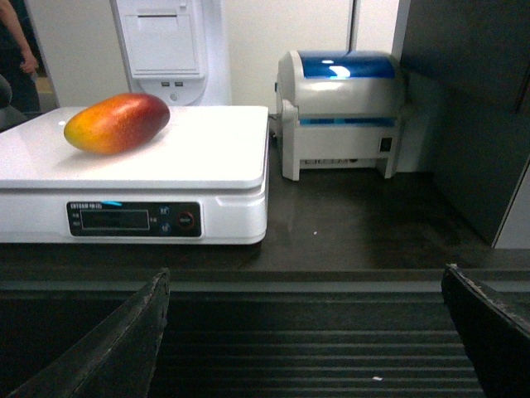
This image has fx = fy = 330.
Measured sideways from the fingers, the position of the mango seen at x=122, y=122 is 0.168 meters to the left.
From the fingertips, the distance to the scale seen at x=117, y=196 comes to 0.273 meters.
Along the camera's viewing axis, the mango seen at x=122, y=122 is 0.347 meters out.
